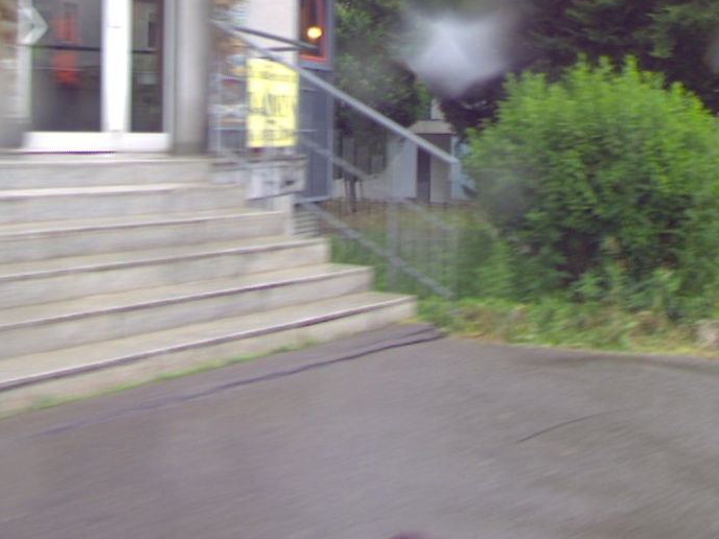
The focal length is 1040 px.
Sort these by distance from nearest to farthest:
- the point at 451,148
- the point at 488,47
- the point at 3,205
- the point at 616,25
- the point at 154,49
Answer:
1. the point at 3,205
2. the point at 451,148
3. the point at 154,49
4. the point at 616,25
5. the point at 488,47

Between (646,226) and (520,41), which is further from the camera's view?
(520,41)

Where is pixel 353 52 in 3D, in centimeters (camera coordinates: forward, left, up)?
(3131, 19, 636)

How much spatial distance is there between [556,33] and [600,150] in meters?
6.44

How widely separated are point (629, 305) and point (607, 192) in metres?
0.87

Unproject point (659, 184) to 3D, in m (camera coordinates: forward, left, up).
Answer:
(8.10, -2.25, 0.64)

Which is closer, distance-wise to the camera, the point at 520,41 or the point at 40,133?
the point at 40,133

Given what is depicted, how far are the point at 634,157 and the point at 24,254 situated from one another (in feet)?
15.3

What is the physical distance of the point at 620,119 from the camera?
322 inches

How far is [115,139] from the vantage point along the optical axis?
29.3 feet

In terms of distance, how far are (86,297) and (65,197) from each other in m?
0.89

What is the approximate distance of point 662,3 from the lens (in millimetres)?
12894

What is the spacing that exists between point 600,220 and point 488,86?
7.27 m

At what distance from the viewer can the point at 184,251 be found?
624 centimetres

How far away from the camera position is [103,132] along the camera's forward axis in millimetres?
8821

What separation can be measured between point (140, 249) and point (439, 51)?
36.4ft

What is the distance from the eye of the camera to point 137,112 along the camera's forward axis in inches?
362

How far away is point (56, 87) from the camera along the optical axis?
10043mm

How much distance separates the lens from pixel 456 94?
1722 cm

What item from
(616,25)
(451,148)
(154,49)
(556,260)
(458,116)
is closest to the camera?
(451,148)

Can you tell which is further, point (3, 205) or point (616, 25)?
point (616, 25)

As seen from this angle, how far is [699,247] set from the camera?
319 inches

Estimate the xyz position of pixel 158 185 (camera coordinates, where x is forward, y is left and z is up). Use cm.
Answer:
(682, 135, 54)
